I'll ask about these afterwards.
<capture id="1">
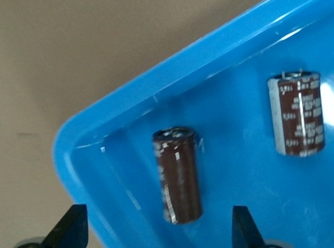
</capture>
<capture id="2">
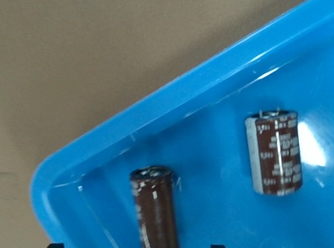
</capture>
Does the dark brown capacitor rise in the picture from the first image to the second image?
No

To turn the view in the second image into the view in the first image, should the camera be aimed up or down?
Down

